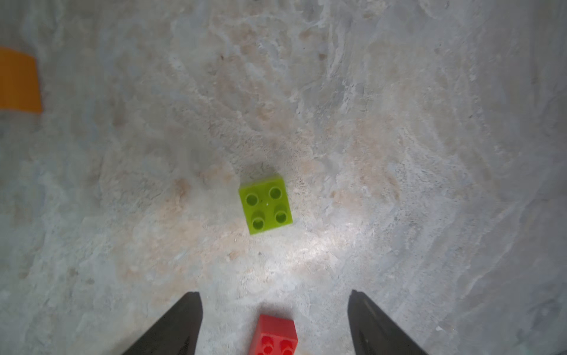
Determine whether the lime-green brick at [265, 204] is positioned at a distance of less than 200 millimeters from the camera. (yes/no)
yes
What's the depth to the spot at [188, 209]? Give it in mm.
143
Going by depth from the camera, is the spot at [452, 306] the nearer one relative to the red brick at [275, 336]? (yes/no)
no
